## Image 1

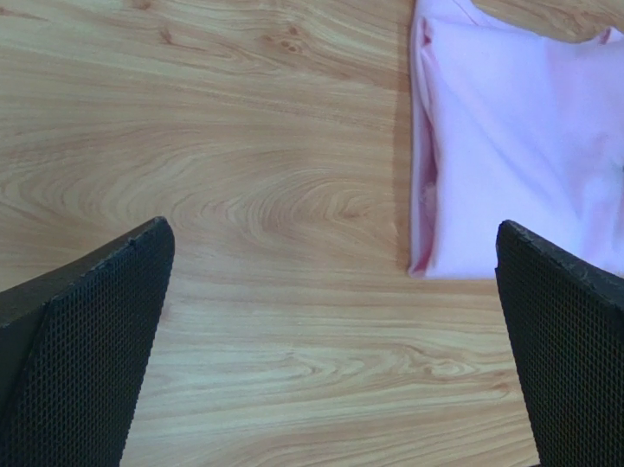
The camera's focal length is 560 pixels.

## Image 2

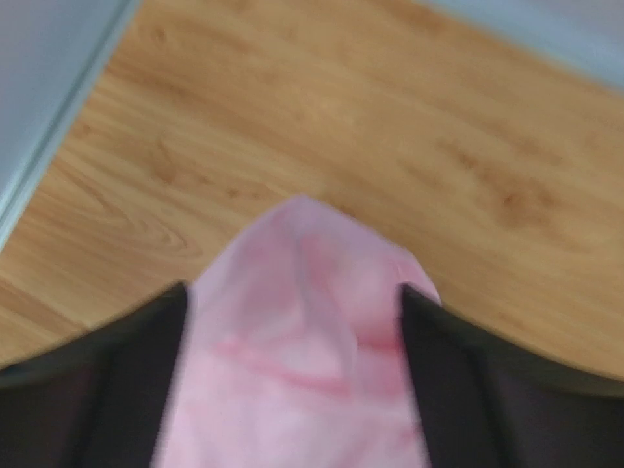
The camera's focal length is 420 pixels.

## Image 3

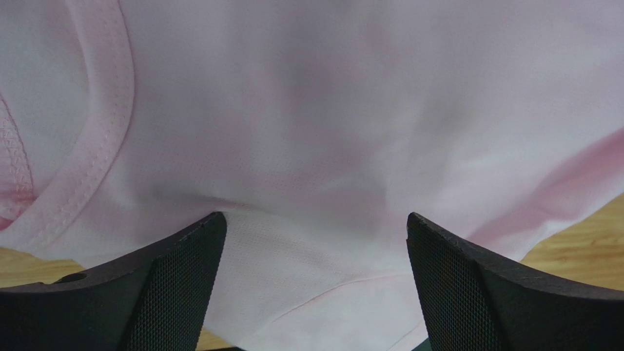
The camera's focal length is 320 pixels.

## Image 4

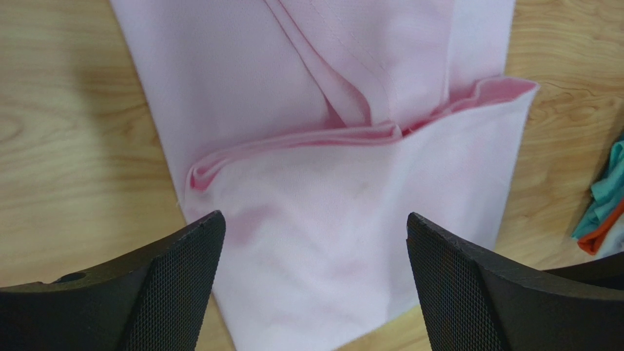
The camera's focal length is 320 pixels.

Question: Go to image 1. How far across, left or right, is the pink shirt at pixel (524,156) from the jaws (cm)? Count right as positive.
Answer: 13.8

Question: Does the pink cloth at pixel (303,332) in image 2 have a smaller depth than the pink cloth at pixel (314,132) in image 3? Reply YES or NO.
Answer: NO

